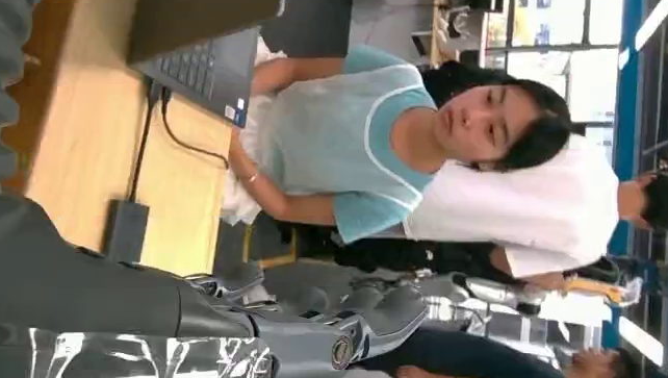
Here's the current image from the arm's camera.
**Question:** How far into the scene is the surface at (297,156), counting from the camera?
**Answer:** 95 centimeters

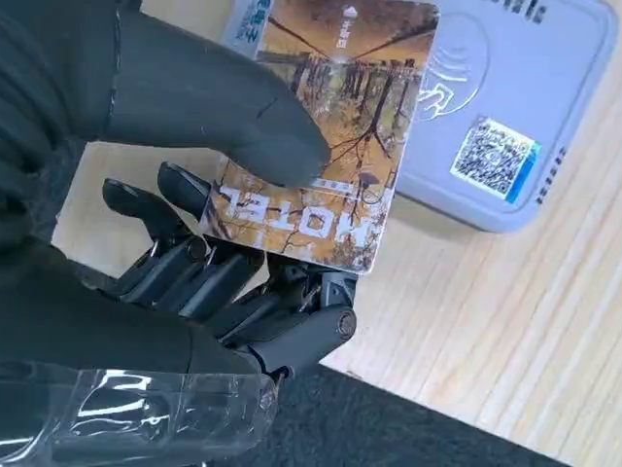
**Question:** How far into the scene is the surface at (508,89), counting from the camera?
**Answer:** 15 centimeters

